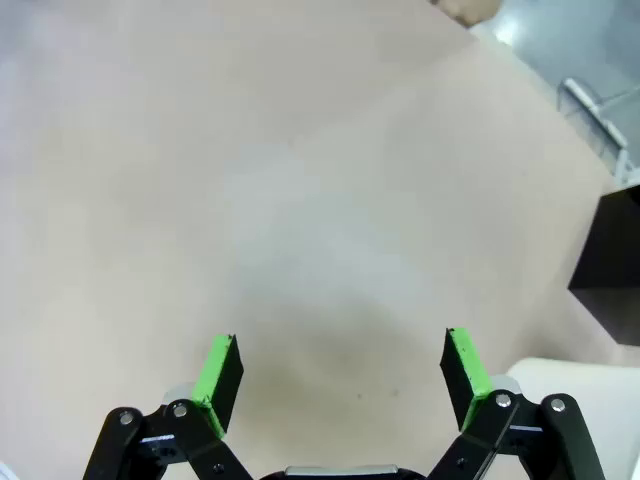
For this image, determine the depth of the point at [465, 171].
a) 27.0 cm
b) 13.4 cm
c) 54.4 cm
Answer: a
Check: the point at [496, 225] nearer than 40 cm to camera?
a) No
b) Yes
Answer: b
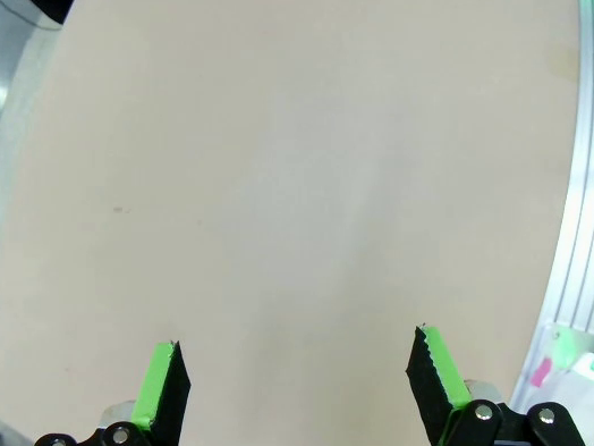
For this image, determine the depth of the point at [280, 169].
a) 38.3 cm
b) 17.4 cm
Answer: a
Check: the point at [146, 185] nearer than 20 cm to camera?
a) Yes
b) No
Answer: b
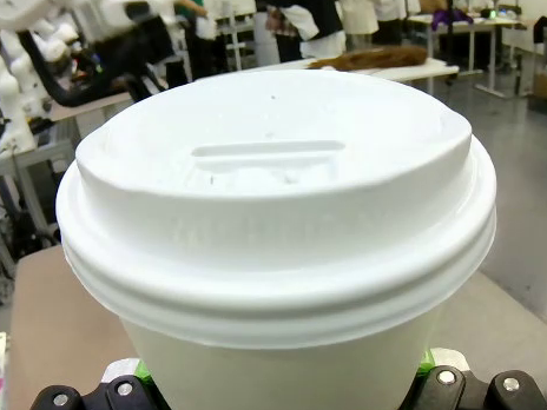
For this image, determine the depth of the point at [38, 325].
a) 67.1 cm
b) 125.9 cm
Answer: a
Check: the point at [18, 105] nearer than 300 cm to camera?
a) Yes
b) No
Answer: a
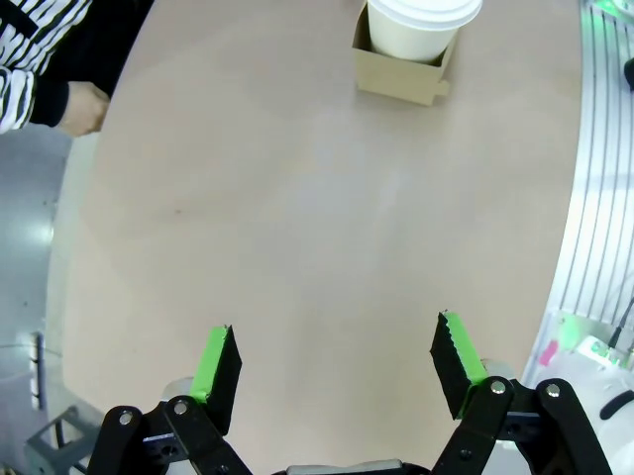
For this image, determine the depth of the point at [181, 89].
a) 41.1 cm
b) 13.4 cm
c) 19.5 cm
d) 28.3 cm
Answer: a
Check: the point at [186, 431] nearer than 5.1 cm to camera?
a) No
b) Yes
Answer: a
